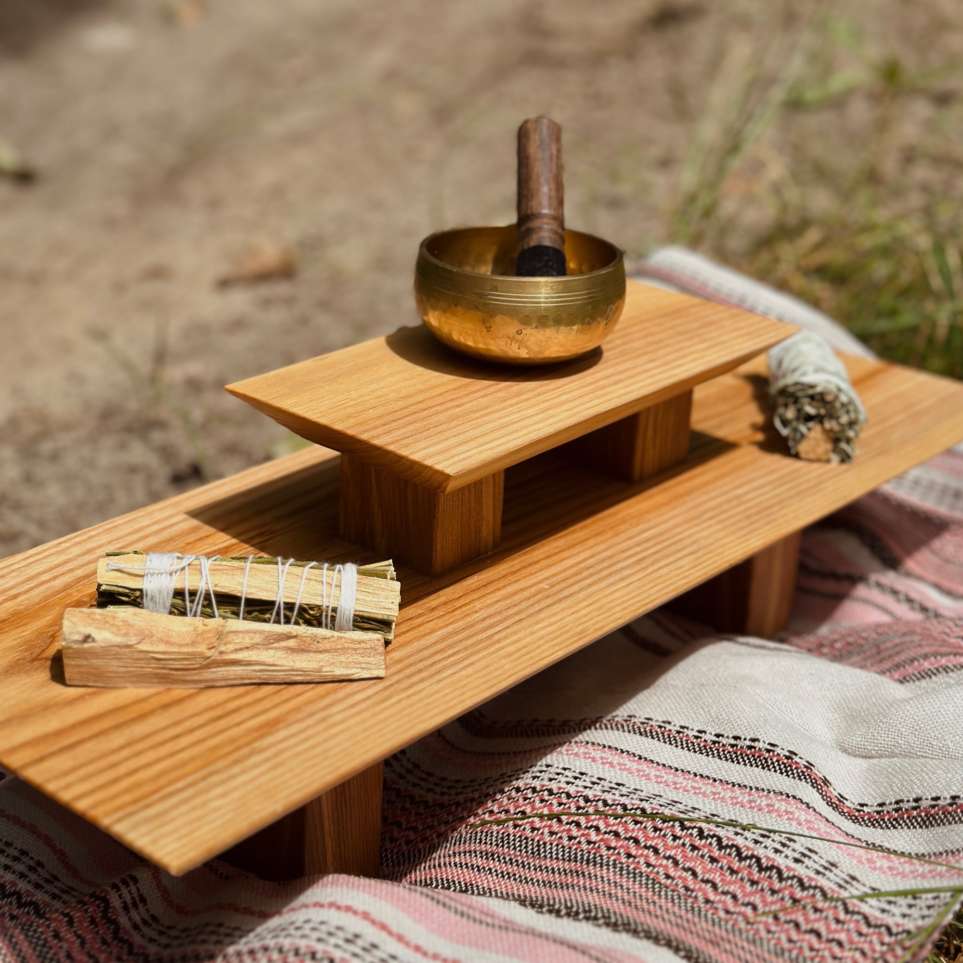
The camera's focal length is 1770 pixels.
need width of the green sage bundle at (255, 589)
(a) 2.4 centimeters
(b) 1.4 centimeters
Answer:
(a)
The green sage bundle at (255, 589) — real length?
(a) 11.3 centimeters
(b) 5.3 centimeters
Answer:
(a)
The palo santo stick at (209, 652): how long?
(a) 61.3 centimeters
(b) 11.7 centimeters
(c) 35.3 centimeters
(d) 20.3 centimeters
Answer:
(b)
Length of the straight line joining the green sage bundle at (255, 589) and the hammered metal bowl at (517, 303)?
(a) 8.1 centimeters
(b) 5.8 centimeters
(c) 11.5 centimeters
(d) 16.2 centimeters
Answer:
(d)
